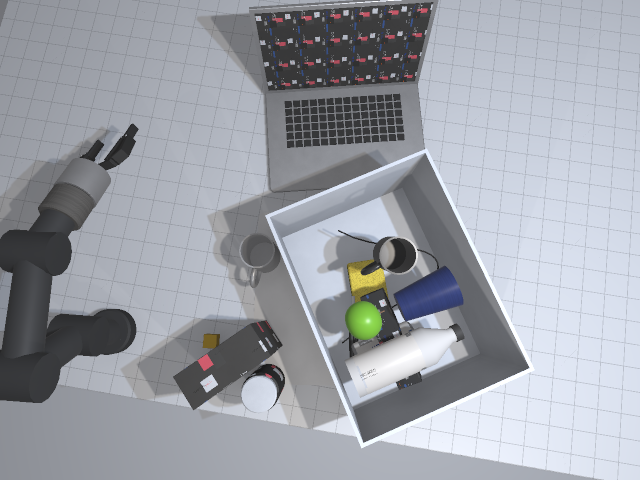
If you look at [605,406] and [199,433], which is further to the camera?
[199,433]

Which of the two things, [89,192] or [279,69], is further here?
[279,69]

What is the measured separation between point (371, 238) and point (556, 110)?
0.520 m

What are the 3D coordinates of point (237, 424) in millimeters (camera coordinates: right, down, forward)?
(-292, 652, 1521)

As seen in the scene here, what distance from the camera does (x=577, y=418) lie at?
0.879 meters

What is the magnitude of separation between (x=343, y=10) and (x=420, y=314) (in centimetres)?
57.5

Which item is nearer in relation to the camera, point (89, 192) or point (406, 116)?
point (89, 192)

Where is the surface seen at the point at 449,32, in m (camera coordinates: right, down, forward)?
(0.305, -0.489, 1.015)

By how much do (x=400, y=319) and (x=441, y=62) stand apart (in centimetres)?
60.0

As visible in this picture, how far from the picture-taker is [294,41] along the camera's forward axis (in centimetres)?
85.6

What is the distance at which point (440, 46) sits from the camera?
1.009 metres

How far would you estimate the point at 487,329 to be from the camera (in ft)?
2.613

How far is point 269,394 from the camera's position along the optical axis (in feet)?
2.454

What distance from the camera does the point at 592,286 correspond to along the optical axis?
920 mm

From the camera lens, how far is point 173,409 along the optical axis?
1.531 metres

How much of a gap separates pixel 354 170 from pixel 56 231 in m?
0.582

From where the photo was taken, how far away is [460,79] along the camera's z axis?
99.6cm
